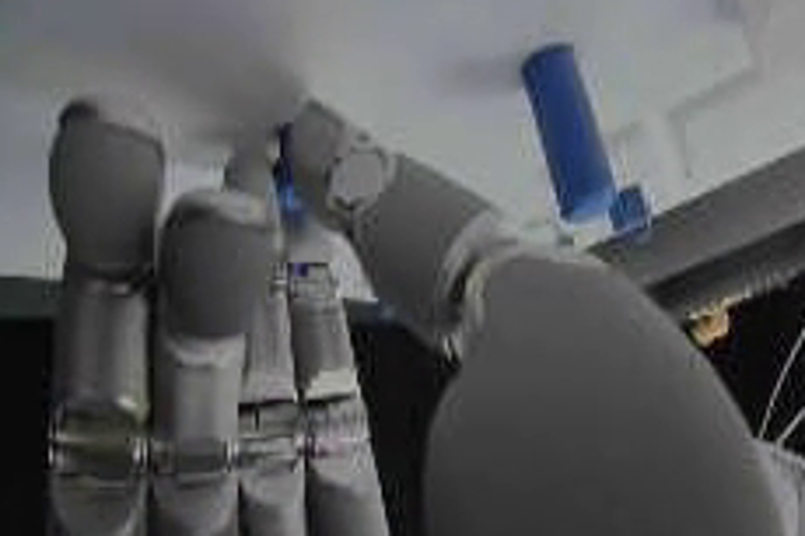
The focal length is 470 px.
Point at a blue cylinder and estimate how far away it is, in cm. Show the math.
Location: (572, 141)
Edges: (546, 47), (593, 219)
Size in pixels = sqrt((593 - 546)^2 + (219 - 47)^2) = 178 px
Real size: about 4.1 cm
Distance from the camera = focal length * real size / size in pixels = 470 * 4.1 / 178 = 10.8 cm
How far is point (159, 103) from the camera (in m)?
0.11
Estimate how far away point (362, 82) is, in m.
0.13
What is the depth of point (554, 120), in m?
0.12
